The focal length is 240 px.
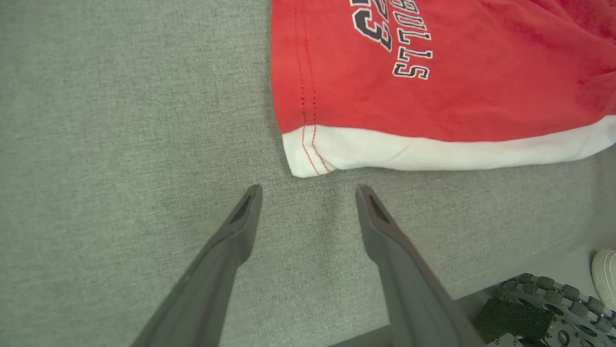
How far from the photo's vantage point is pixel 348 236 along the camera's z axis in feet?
0.40

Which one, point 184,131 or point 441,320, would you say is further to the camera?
point 184,131

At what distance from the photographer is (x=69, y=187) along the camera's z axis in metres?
0.10

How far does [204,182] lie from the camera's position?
0.11 meters

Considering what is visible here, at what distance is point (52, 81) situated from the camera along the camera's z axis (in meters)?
0.11

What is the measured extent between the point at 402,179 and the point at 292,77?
3.14 inches

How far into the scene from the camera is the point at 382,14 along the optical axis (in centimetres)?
12.7

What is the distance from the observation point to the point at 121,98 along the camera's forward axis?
111 millimetres

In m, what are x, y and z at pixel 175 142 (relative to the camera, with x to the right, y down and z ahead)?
(-0.062, -0.011, 0.111)

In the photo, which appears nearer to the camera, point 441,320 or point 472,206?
point 441,320

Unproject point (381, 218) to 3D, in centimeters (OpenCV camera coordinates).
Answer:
(2.7, 1.8, 8.4)

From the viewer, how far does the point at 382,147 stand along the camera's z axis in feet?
0.36

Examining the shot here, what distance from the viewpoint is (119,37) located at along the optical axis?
0.380ft

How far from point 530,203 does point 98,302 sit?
0.25 m

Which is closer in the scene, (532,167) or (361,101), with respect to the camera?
(361,101)

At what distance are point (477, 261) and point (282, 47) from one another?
0.549 feet

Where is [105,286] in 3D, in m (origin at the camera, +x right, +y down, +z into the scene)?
(-0.089, 0.054, 0.101)

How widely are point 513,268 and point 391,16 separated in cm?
18.0

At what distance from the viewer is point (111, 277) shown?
10.2 centimetres

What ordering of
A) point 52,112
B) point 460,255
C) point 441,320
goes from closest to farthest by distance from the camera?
point 441,320 → point 52,112 → point 460,255

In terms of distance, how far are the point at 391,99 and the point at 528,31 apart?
0.13m

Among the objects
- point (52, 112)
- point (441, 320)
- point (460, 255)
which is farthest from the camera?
point (460, 255)

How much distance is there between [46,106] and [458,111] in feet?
0.71
